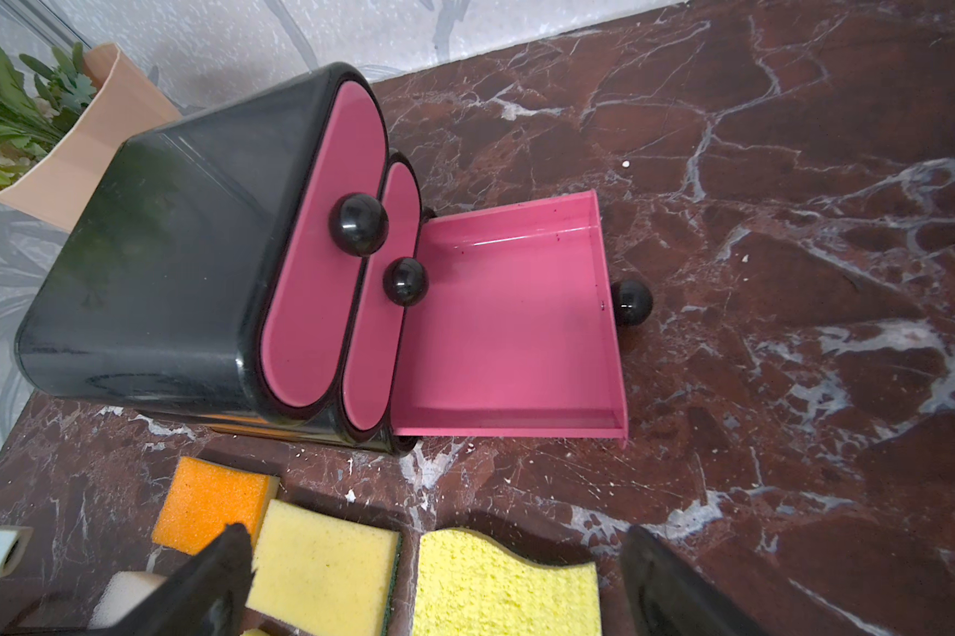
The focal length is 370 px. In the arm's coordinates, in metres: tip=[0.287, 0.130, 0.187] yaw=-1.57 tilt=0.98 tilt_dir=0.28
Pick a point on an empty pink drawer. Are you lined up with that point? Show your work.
Empty pink drawer: pixel (510, 317)
Where the gripper would land if lowered straight down: (537, 531)
Gap right in the picture ~ -0.003 m
Gap up in the picture ~ 0.144 m
Picture right, in the arm's axes = (cos(yaw), sin(yaw)) = (cos(-1.57), sin(-1.57)) = (0.001, -1.000)
Picture up, in the arm's axes = (-sin(yaw), cos(yaw)) = (1.000, 0.001)
Move = gap right * picture right + gap up * picture up = -0.003 * (0.001, -1.000) + 0.144 * (1.000, 0.001) = (0.144, 0.003) m
Goal = tip + move = (0.287, 0.130) + (0.144, 0.003) = (0.431, 0.133) m
Distance to move = sqrt(0.144**2 + 0.003**2) = 0.144 m
Lined up (within 0.02 m)? 0.144 >= 0.02, so no
